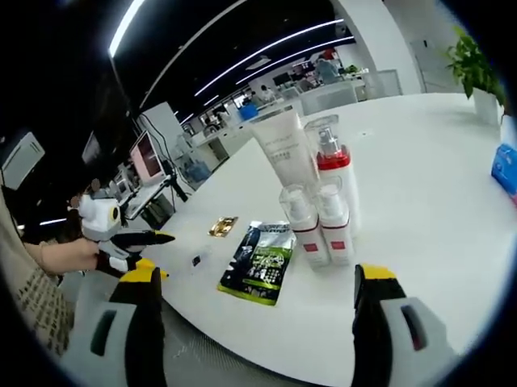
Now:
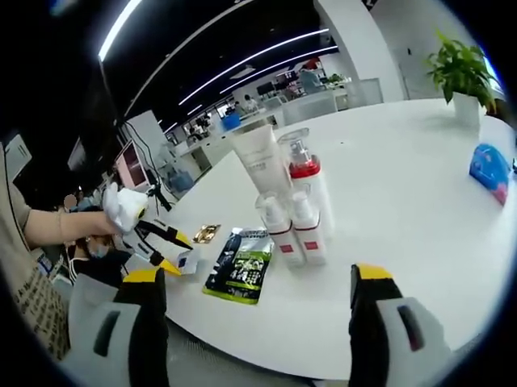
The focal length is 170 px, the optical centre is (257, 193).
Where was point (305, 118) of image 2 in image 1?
[324, 108]
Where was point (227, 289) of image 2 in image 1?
[243, 287]
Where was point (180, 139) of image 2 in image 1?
[197, 130]
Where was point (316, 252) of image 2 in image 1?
[342, 252]
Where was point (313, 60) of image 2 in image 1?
[329, 50]
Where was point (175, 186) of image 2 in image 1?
[192, 176]
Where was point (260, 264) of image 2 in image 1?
[280, 261]
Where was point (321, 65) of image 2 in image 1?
[338, 56]
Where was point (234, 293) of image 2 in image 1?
[251, 292]
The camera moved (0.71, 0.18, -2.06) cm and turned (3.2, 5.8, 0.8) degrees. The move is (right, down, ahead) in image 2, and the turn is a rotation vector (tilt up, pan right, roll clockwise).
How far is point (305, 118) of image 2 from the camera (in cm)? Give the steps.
In image 1: (324, 108)
Lens distortion: too large to triangulate
Depth by eye ≈ 113.4 cm
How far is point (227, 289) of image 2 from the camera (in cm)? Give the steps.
In image 1: (243, 287)
Lens distortion: too large to triangulate
Depth by eye ≈ 24.0 cm
